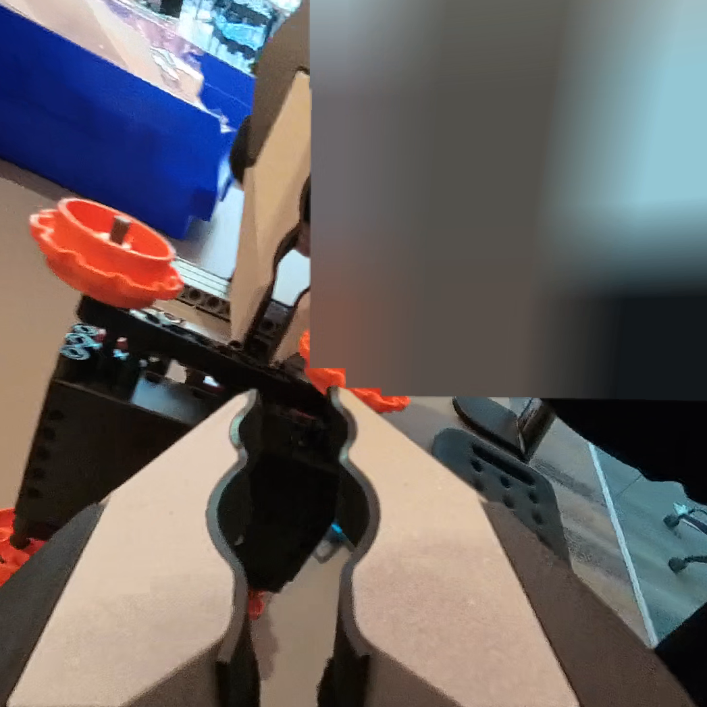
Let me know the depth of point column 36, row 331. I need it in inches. ~11.7 in
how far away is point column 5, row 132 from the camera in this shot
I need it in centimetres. ~42.1 cm
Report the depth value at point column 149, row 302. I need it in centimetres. ~14.4 cm
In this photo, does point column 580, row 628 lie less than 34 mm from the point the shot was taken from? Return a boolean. false
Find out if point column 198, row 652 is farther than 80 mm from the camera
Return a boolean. false
